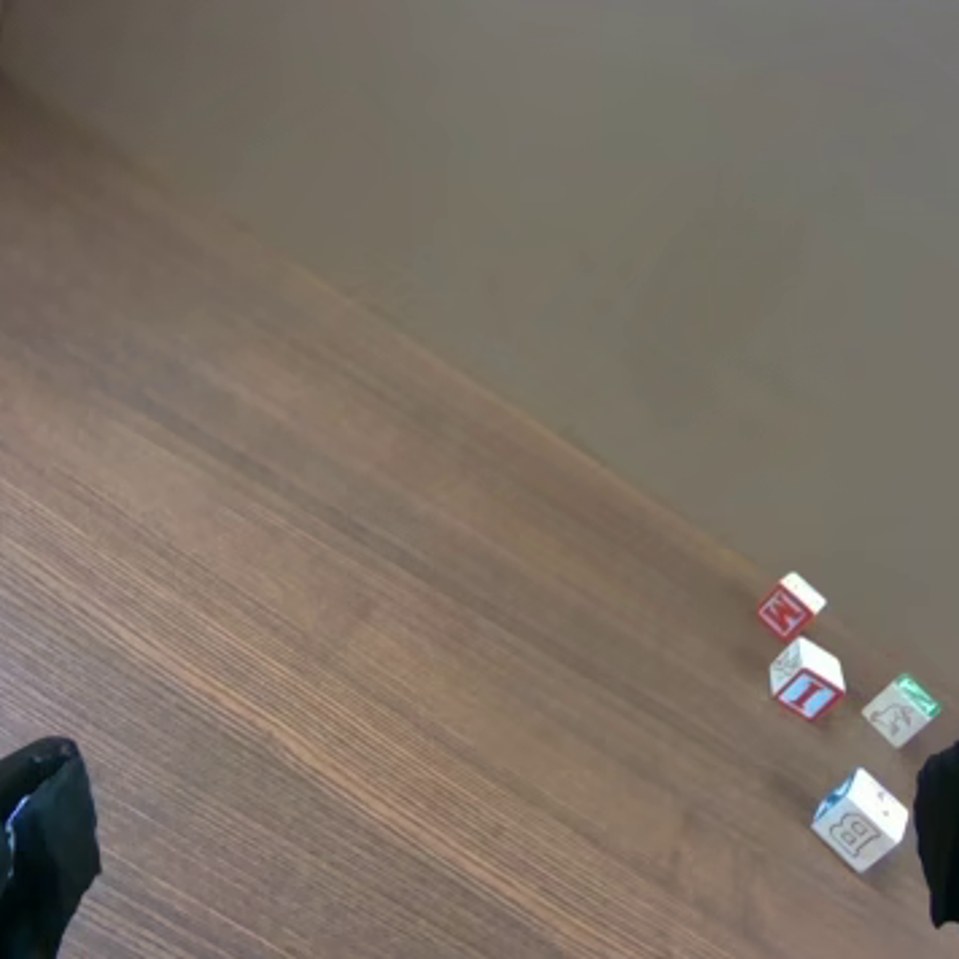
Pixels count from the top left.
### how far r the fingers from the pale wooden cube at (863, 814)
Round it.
About 37 cm

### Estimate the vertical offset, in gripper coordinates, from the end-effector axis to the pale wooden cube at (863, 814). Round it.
Down 25 cm

